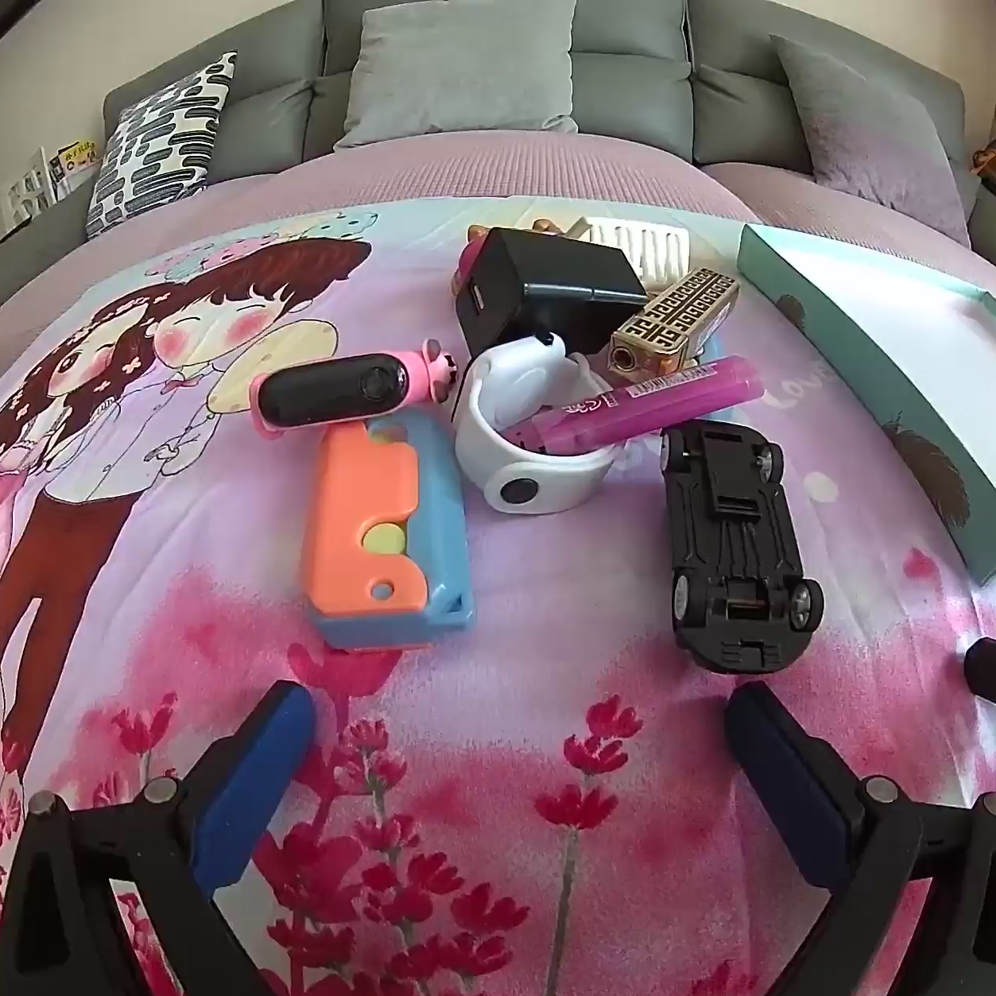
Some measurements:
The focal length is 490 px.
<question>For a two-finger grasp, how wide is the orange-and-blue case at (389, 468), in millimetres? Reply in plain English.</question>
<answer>Width-wise, the orange-and-blue case at (389, 468) comes in at 40 millimetres.</answer>
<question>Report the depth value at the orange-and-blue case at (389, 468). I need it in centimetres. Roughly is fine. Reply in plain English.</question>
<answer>The estimated depth of the orange-and-blue case at (389, 468) from the camera is 12 centimetres.</answer>
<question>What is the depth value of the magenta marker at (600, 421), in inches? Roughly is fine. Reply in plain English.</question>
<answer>The magenta marker at (600, 421) appears at a camera distance of 5 inches.</answer>
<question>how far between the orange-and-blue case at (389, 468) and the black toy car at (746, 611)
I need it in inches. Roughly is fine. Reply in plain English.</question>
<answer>The actual distance between the orange-and-blue case at (389, 468) and the black toy car at (746, 611) is close to 4 inches.</answer>
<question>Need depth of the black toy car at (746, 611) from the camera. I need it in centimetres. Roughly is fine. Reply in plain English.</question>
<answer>Looking through the camera, the black toy car at (746, 611) is about 10 centimetres away.</answer>
